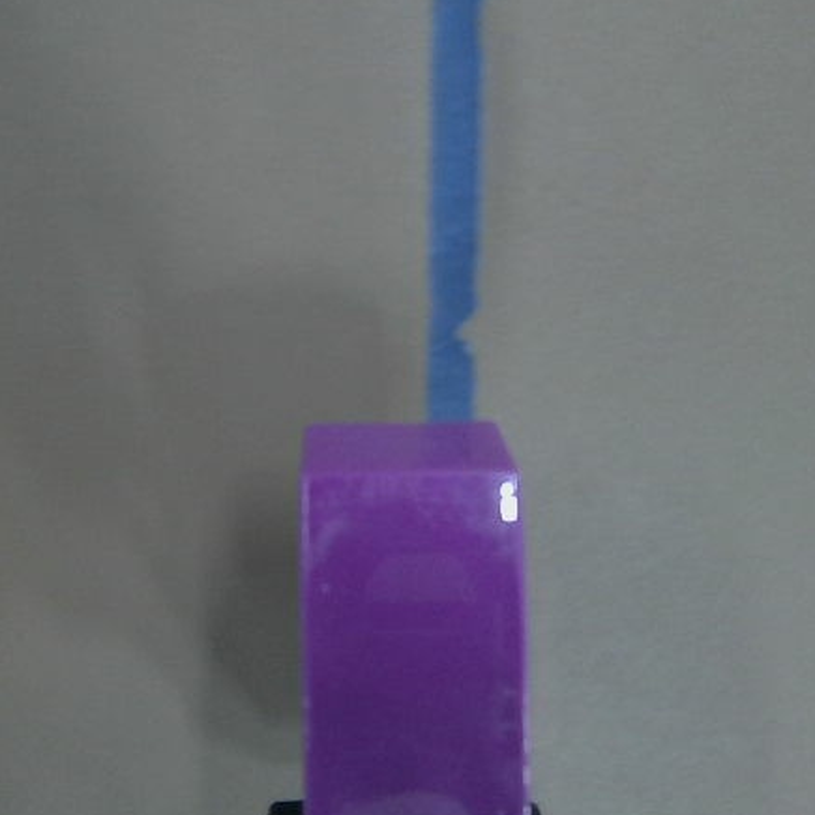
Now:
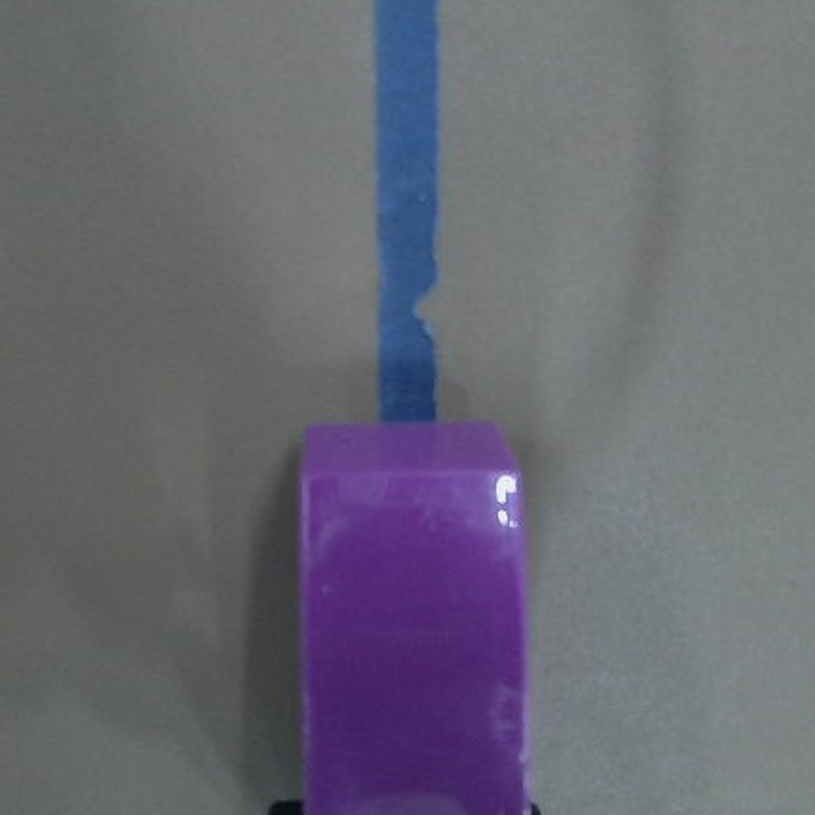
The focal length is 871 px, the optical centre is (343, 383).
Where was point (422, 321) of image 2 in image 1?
[463, 342]
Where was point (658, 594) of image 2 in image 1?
[681, 591]
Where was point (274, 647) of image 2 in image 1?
hidden
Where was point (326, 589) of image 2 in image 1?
moved
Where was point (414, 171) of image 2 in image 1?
[459, 210]
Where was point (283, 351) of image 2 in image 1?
[341, 373]
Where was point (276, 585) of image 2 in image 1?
hidden
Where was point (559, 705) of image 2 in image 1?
[593, 696]
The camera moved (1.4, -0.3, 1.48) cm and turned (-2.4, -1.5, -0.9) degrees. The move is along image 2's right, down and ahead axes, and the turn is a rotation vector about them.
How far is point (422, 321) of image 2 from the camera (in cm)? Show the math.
Same point in image 1: (463, 342)
Lens distortion: small
Without the rotation = (463, 342) rotated by (2.4, 1.5, 0.9) degrees = (488, 307)
Shift in x = 488 − 422 = 66 px
Pixels from centre = 488 − 343 = 145 px
Depth = (focal length × move right − pixels from centre × move ahead) ÷ shift = (871 × 1.4 − 145 × 1.48) ÷ 66 = (1219.4 − 214.6) ÷ 66 = 1004.8 ÷ 66 = 15.2 cm
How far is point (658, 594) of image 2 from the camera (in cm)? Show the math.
Same point in image 1: (681, 591)
Lens distortion: small
Without the rotation = (681, 591) rotated by (2.4, 1.5, 0.9) degrees = (701, 560)
Shift in x = 701 − 658 = 43 px
Pixels from centre = 701 − 343 = 358 px
Depth = (focal length × move right − pixels from centre × move ahead) ÷ shift = (871 × 1.4 − 358 × 1.48) ÷ 43 = (1219.4 − 529.84) ÷ 43 = 689.56 ÷ 43 = 16.0 cm
